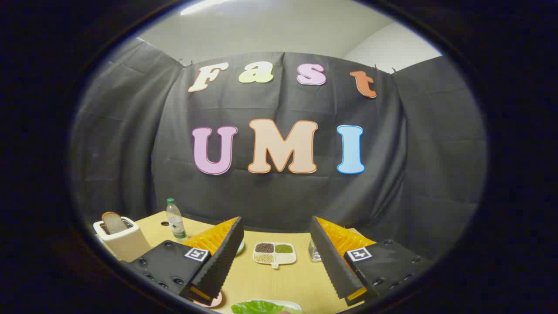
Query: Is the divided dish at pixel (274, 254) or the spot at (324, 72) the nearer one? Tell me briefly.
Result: The divided dish at pixel (274, 254), it seems.
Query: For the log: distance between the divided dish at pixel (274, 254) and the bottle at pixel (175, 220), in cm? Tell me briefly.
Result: Just about 40.6 cm.
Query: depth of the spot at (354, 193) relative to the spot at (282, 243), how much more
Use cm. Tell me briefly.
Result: The spot at (354, 193) is 21.1 cm farther back.
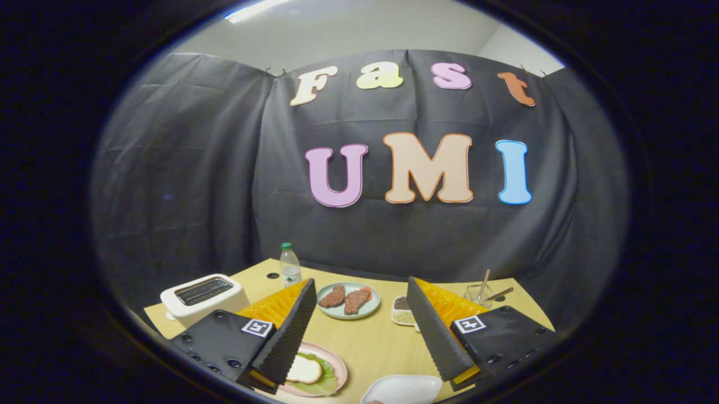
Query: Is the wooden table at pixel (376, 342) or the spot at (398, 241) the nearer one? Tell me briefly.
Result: The wooden table at pixel (376, 342), it seems.
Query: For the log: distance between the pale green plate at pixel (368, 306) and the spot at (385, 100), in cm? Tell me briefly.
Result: Just about 95.6 cm.
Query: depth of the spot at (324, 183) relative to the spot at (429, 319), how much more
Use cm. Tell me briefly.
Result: The spot at (324, 183) is 73.0 cm farther back.
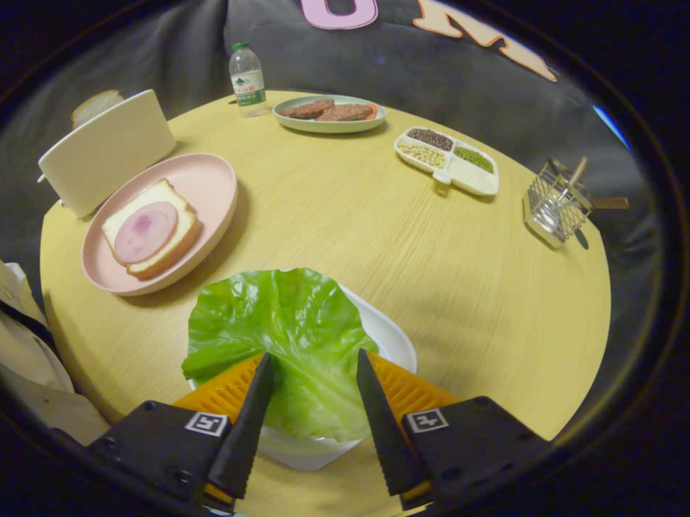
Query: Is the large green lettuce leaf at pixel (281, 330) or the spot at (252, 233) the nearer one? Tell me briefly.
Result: The large green lettuce leaf at pixel (281, 330), it seems.
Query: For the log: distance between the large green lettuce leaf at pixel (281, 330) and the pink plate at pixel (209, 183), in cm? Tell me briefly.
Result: Just about 22.4 cm.
